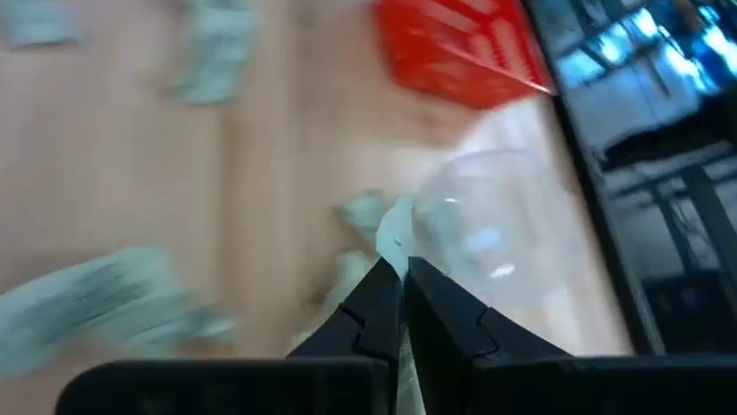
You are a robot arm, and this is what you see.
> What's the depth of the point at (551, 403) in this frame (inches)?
about 1.6 in
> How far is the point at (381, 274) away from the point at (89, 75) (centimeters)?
about 17.1 cm
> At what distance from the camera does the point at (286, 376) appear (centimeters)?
about 3.5 cm
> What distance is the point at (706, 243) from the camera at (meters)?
about 1.965 m
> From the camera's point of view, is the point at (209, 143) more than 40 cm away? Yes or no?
no
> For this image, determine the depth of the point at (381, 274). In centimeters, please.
about 9.3 cm
